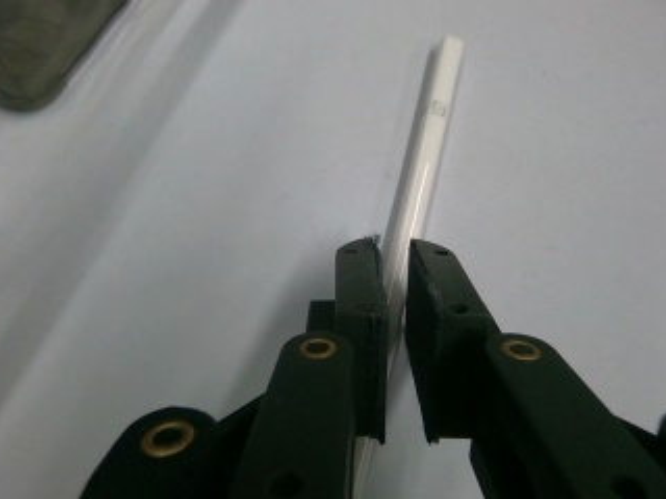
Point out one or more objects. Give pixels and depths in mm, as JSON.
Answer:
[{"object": "white stick", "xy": [425, 134], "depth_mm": 134}]

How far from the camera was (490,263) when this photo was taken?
0.122 meters

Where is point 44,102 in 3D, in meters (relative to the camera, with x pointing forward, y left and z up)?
(0.126, 0.079, 0.040)

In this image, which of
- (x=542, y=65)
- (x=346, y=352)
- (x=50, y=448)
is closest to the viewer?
(x=346, y=352)

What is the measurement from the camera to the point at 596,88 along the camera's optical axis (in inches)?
6.00

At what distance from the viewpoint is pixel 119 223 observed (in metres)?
0.117

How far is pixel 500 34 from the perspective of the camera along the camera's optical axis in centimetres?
15.8

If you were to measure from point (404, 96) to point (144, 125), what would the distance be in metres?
0.078

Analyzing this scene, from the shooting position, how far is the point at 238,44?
0.144 m

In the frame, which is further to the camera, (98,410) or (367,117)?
(367,117)

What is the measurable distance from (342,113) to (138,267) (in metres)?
0.072

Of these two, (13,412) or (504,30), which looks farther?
(504,30)

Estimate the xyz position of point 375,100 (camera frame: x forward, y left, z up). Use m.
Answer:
(0.140, -0.013, 0.046)

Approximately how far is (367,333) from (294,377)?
16 millimetres

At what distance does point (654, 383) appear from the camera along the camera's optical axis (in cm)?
11.4

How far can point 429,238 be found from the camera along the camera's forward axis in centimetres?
11.9

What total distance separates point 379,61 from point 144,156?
0.079 metres

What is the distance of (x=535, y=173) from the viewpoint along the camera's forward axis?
136mm
